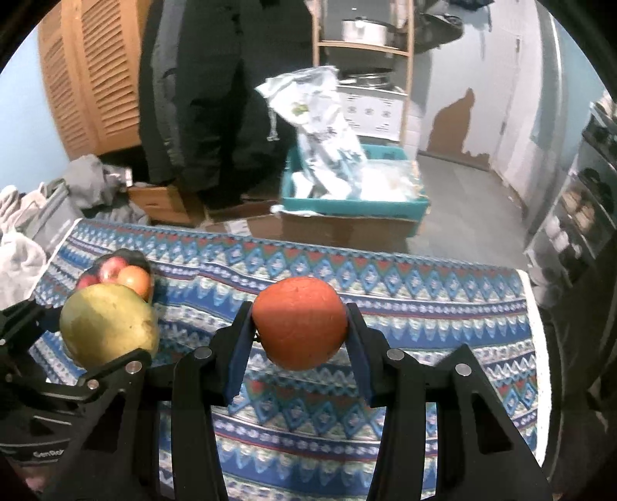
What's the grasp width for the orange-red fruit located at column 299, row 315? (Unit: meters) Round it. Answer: 0.04 m.
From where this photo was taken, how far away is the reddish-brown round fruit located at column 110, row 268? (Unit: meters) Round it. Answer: 0.32 m.
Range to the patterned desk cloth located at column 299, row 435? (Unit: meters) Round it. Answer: 0.22 m.
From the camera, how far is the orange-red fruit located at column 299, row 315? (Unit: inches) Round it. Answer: 4 in.
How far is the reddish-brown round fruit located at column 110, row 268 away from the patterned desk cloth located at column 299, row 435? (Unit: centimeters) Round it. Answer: 39 cm.
